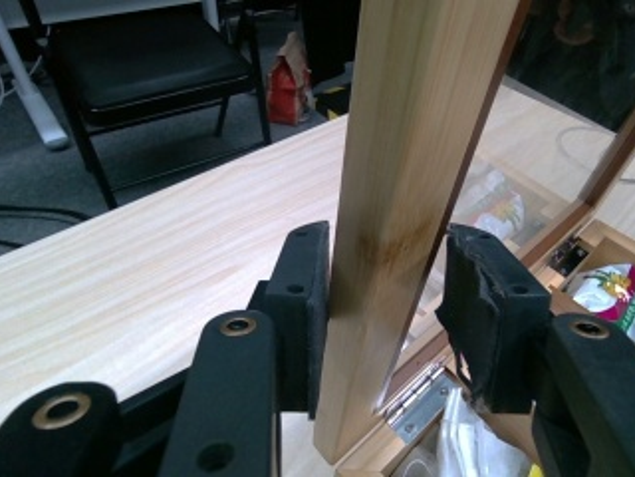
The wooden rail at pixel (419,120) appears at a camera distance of 6.8 centimetres.
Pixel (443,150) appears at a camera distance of 7.6 centimetres.
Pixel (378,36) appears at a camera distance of 6.4 centimetres.
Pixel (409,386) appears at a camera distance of 18.1 centimetres.
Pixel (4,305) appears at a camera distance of 29.8 centimetres.
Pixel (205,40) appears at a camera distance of 111.4 centimetres.
